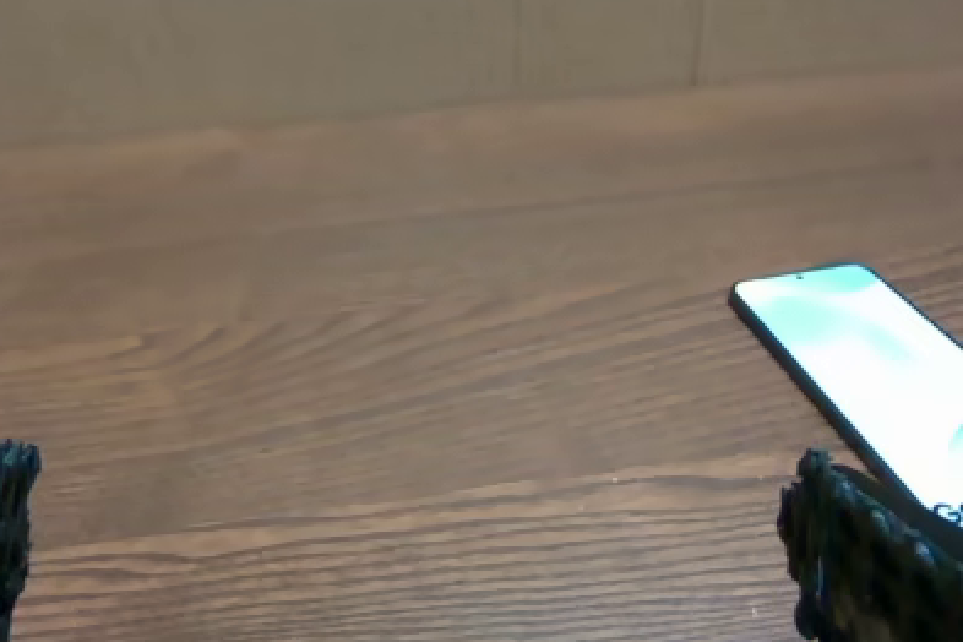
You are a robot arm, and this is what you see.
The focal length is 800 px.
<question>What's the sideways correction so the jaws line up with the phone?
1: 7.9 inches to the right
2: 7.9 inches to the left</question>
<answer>1</answer>
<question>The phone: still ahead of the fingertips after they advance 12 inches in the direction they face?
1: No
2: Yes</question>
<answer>1</answer>
